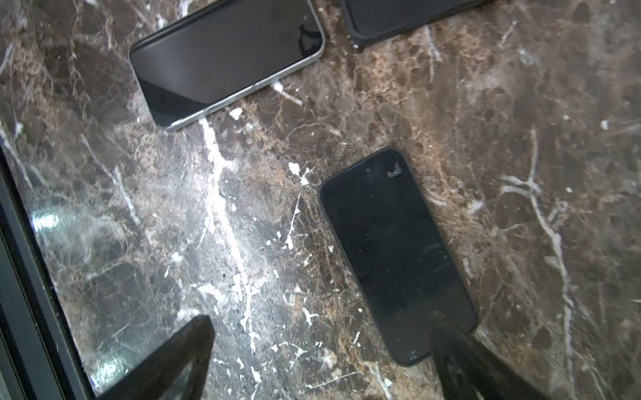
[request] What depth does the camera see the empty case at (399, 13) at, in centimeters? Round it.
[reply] It's roughly 18 centimeters from the lens.
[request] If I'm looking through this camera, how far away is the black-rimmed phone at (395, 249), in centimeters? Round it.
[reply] Close to 17 centimeters.
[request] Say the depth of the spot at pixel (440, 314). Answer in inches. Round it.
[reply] That's 7 inches.
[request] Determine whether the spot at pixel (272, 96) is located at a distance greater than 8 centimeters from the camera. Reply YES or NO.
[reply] YES
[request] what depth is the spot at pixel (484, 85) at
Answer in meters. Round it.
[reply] I'd say 0.18 meters.
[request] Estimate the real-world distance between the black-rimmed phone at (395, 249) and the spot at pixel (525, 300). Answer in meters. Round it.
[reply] It's about 0.12 meters.
